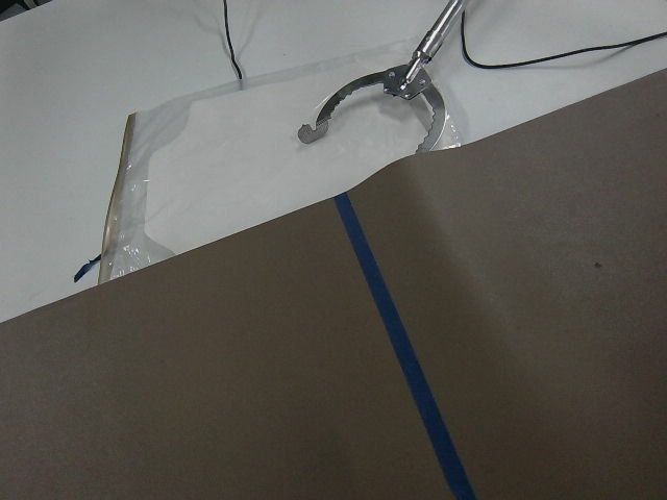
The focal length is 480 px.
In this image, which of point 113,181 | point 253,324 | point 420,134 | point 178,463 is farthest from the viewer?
point 113,181

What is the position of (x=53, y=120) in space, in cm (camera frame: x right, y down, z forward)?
(-36.8, -17.4, 63.5)

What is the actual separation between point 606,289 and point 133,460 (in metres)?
0.284

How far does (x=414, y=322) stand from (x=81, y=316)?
0.749ft

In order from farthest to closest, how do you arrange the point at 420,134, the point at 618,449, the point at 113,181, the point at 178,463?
the point at 113,181
the point at 420,134
the point at 178,463
the point at 618,449

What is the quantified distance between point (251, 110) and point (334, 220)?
11.13 inches

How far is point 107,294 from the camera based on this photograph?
34.2 cm

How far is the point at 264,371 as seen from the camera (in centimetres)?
28.8

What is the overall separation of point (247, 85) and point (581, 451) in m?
0.513

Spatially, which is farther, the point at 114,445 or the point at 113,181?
the point at 113,181

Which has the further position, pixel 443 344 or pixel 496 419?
pixel 443 344

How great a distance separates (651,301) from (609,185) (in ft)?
0.260

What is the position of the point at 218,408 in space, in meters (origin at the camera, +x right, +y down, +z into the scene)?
(-0.067, 0.091, 0.282)

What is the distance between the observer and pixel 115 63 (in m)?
0.673

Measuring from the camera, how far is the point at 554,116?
0.338 metres

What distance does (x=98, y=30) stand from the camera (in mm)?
725

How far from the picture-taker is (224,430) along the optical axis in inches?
10.84

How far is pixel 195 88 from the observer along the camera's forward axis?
60.7 centimetres

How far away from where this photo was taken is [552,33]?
0.530 meters

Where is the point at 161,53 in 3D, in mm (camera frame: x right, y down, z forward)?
(-236, -272, 660)

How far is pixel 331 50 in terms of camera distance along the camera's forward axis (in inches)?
23.23

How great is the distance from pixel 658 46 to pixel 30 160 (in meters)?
0.723

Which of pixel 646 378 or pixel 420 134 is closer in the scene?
pixel 646 378
